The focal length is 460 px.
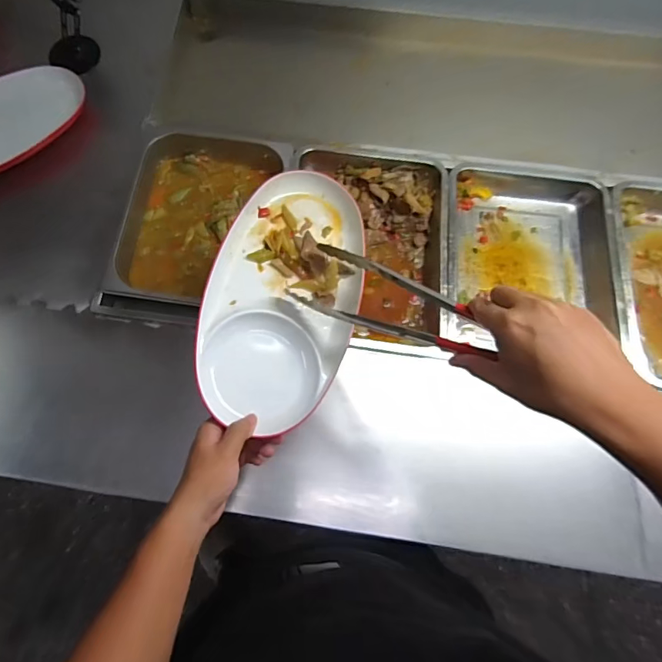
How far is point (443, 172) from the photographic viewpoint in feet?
2.614

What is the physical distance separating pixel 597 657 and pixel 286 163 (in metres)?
1.436

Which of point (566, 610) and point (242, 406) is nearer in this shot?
point (242, 406)

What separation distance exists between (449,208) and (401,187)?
0.277 ft

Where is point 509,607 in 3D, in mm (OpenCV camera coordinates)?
(434, 705, 1284)

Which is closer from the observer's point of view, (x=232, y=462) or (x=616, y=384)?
(x=616, y=384)

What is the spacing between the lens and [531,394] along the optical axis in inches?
15.13

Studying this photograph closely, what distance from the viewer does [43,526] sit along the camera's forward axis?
1167mm

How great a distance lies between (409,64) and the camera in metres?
0.931

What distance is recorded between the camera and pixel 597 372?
36.3 centimetres

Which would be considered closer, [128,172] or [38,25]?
[128,172]

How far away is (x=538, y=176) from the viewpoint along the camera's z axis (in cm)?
84.2

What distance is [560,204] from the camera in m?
0.864

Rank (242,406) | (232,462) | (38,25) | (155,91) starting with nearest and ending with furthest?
(232,462) → (242,406) → (155,91) → (38,25)

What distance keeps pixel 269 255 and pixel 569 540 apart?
56.1 cm

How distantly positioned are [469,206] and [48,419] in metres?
0.755

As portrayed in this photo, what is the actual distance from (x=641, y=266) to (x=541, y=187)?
0.669 ft

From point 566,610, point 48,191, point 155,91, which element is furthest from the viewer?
point 566,610

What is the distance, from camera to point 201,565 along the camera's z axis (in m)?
1.198

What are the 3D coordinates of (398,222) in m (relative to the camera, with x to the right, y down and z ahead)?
(0.101, -0.183, 0.788)

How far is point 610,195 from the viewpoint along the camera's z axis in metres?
0.826

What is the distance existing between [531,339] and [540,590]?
1.213 meters

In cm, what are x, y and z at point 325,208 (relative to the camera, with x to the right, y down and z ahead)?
(-1.5, -16.6, 61.9)
